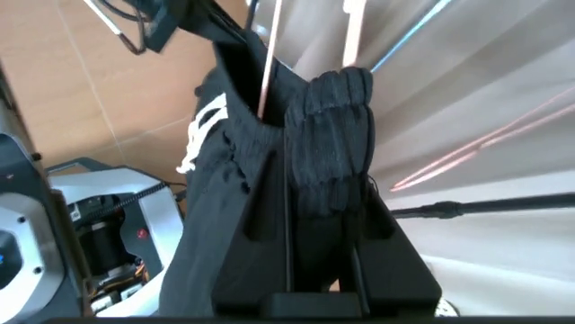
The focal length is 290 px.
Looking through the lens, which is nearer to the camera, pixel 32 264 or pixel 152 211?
pixel 32 264

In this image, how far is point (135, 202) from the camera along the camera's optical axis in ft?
2.99

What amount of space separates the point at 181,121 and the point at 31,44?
0.64m

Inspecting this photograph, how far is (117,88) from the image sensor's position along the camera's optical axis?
119.8 cm

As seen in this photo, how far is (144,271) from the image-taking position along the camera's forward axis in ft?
3.07

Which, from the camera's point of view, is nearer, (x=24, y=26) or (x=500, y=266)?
(x=500, y=266)

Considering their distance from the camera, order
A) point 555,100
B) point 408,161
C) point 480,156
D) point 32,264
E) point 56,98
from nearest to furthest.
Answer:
point 32,264, point 555,100, point 480,156, point 408,161, point 56,98

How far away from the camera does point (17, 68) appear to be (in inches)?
43.64

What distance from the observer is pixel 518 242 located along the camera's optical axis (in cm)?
66.0

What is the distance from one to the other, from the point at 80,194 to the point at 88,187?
3.0cm

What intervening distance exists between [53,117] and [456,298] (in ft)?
5.30

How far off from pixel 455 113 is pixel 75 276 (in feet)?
2.47

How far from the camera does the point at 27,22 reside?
3.777 ft

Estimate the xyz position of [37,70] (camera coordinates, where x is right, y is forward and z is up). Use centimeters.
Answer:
(-98.4, 112.6, 36.2)

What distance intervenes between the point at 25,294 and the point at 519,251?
90.1 centimetres

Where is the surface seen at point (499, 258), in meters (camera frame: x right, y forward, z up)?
(0.532, 0.715, -0.241)

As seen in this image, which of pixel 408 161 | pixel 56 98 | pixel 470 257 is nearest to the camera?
pixel 470 257

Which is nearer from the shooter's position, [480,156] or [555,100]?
[555,100]

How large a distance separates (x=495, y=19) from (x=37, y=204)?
775mm

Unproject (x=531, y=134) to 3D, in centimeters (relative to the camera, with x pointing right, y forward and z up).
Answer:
(46.5, 54.1, 5.2)

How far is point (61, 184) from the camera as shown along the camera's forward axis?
0.86 m

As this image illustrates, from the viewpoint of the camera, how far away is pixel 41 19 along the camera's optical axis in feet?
3.83

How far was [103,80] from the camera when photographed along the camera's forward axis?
3.899 ft
